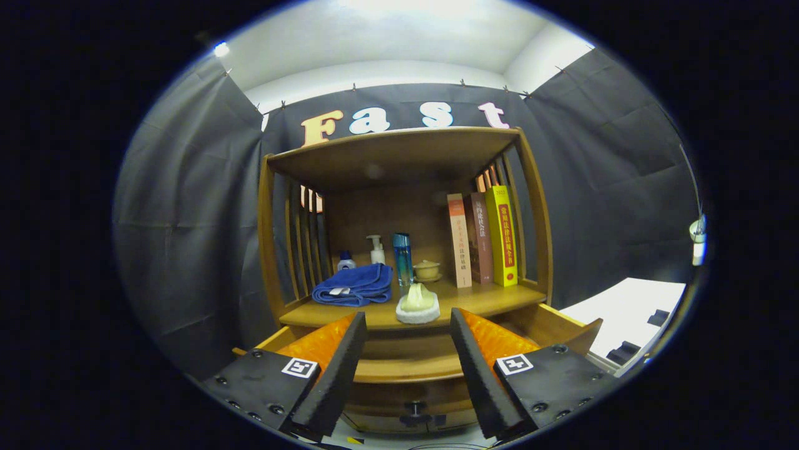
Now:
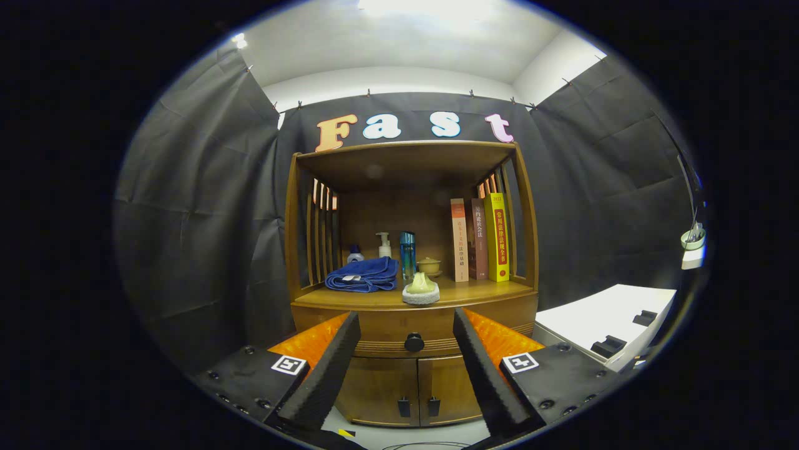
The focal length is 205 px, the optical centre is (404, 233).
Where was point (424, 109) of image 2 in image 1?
[413, 100]
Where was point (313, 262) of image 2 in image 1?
[297, 273]
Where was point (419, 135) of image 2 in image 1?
[409, 127]
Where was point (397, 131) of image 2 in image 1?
[385, 124]
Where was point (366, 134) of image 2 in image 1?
[352, 129]
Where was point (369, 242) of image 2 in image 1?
[360, 247]
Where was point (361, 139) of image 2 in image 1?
[348, 134]
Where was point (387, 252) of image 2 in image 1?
[380, 257]
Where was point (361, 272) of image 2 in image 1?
[350, 283]
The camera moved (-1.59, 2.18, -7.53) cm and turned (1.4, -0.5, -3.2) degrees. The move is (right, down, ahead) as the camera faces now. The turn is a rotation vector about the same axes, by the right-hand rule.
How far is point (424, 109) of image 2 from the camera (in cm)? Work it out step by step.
Same point in image 1: (413, 100)
Lens distortion: too large to triangulate
Depth by eye ≈ 127.0 cm
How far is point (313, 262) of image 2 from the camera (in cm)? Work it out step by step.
Same point in image 1: (297, 273)
Lens distortion: too large to triangulate
Depth by eye ≈ 54.5 cm
